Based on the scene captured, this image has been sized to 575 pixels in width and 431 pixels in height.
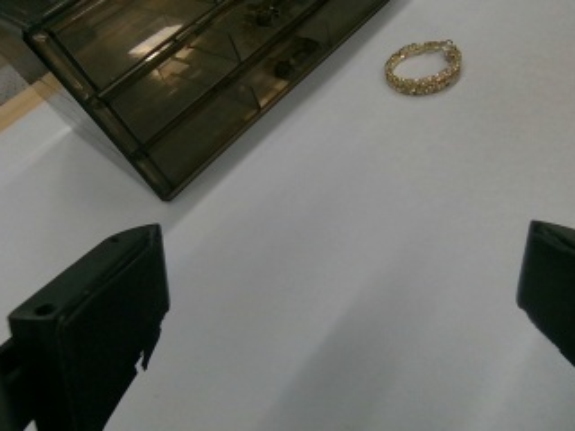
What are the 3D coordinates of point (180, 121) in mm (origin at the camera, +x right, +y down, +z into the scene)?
(-56, -50, 207)

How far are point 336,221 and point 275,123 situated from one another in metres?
0.09

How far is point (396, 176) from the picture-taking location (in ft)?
0.64

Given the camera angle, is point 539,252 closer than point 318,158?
Yes

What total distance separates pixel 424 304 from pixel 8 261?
23.3 cm

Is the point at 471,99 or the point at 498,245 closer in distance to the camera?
the point at 498,245

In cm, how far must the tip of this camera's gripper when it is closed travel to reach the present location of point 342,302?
6.0

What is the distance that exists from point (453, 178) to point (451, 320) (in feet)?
0.23

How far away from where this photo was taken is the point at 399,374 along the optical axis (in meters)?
0.14

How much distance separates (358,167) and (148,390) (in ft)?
0.47

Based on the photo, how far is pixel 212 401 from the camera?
0.16 m

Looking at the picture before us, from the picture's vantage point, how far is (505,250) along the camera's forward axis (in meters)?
0.16

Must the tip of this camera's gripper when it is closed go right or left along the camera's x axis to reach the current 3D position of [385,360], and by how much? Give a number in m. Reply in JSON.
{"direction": "right", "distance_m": 0.023}

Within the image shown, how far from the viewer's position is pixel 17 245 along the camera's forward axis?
0.786 ft

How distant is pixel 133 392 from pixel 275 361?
0.06 m

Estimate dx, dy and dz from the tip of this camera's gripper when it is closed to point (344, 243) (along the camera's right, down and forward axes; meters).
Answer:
(0.012, 0.005, 0.068)

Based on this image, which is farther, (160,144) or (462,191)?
(160,144)

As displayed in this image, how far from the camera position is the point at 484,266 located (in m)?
0.16

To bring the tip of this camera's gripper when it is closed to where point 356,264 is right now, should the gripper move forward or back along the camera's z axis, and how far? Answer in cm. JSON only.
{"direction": "forward", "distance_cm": 6.0}

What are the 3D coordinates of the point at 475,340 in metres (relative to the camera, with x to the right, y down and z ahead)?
(0.070, 0.047, 0.142)

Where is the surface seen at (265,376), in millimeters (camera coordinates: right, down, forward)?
(-9, 64, 156)

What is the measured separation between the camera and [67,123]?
0.964 feet

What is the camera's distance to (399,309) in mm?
156

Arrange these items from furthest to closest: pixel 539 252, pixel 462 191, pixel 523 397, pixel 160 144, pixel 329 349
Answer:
pixel 160 144 > pixel 462 191 > pixel 329 349 > pixel 523 397 > pixel 539 252

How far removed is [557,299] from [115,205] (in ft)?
0.74

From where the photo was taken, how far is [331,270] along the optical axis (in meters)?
0.17

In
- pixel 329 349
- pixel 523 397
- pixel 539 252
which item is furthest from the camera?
pixel 329 349
